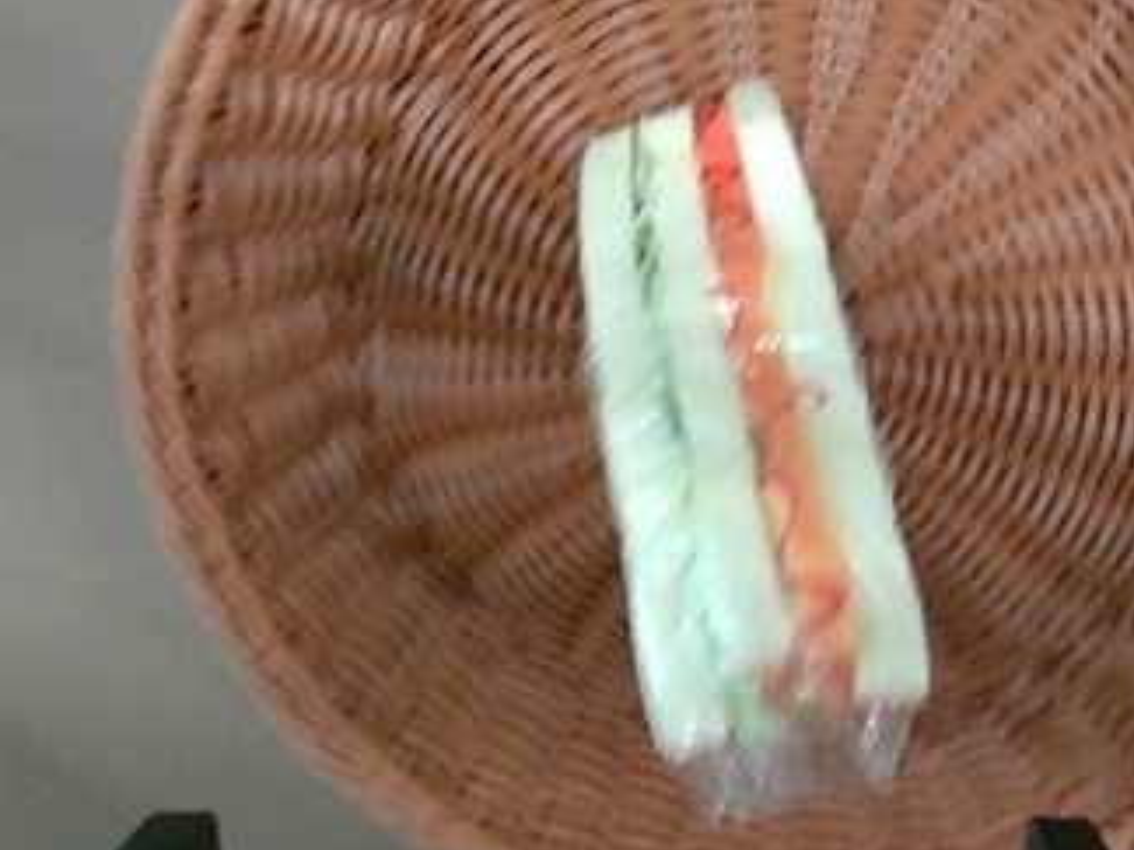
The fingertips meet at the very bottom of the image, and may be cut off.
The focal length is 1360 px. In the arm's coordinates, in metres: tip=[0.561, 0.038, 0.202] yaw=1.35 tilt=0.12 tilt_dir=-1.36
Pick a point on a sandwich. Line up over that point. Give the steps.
Sandwich: at (743, 477)
Where the gripper would land: (714, 599)
Gap right in the picture ≈ 0.004 m
Gap up in the picture ≈ 0.018 m
Picture right, in the arm's axes = (cos(yaw), sin(yaw)) = (cos(1.35), sin(1.35)) = (0.219, 0.976)
Picture up, in the arm's axes = (-sin(yaw), cos(yaw)) = (-0.976, 0.219)
Move = gap right * picture right + gap up * picture up = 0.004 * (0.219, 0.976) + 0.018 * (-0.976, 0.219) = (-0.017, 0.008) m
Goal = tip + move = (0.561, 0.038) + (-0.017, 0.008) = (0.544, 0.046) m
Length of the move = sqrt((-0.017)^2 + 0.008^2) = 0.019 m
Lined up already (within 0.02 m)? 0.019 < 0.02, so yes
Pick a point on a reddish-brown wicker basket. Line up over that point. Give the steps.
Reddish-brown wicker basket: at (197, 250)
Where the gripper would land: (714, 599)
Gap right in the picture ≈ -0.124 m
Gap up in the picture ≈ 0.056 m
Picture right, in the arm's axes = (cos(yaw), sin(yaw)) = (cos(1.35), sin(1.35)) = (0.219, 0.976)
Picture up, in the arm's axes = (-sin(yaw), cos(yaw)) = (-0.976, 0.219)
Move = gap right * picture right + gap up * picture up = -0.124 * (0.219, 0.976) + 0.056 * (-0.976, 0.219) = (-0.082, -0.109) m
Goal = tip + move = (0.561, 0.038) + (-0.082, -0.109) = (0.479, -0.071) m
Length of the move = sqrt((-0.082)^2 + (-0.109)^2) = 0.136 m
Lined up already (within 0.02 m)? 0.136 >= 0.02, so no
